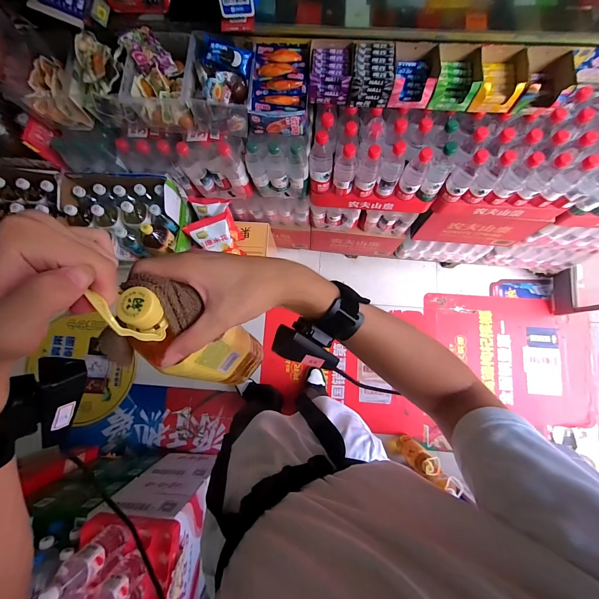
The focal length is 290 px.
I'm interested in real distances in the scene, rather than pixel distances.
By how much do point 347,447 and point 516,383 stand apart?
4.511ft

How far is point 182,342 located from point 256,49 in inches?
33.05

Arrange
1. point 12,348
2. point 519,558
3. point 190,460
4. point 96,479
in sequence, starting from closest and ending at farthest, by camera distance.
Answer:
1. point 12,348
2. point 519,558
3. point 96,479
4. point 190,460

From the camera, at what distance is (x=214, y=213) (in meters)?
1.034

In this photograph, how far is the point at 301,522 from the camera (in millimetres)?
292

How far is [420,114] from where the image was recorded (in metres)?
0.791

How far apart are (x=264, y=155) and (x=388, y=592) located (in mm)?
899

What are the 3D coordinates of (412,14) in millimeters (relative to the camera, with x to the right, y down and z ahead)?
(307, -773, 787)

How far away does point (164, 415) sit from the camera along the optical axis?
4.681ft

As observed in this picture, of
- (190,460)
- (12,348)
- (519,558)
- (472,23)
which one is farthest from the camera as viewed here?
(190,460)

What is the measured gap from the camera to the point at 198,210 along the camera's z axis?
3.372 ft

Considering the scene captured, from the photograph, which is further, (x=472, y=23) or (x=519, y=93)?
(x=472, y=23)

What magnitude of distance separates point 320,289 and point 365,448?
0.320m

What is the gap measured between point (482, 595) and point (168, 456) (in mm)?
1366

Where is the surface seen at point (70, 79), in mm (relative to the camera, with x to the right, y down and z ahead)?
(-600, -576, 756)

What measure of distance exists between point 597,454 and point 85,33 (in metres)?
2.372

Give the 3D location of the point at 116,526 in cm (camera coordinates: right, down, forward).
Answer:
(-48.9, 60.8, 77.3)

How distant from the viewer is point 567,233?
105.4 cm

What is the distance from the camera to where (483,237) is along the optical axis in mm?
1137

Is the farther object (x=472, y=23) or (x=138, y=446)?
(x=138, y=446)

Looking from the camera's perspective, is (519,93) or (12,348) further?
(519,93)

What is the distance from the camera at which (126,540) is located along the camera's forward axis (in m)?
0.770

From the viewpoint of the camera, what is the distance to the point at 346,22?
0.794 metres
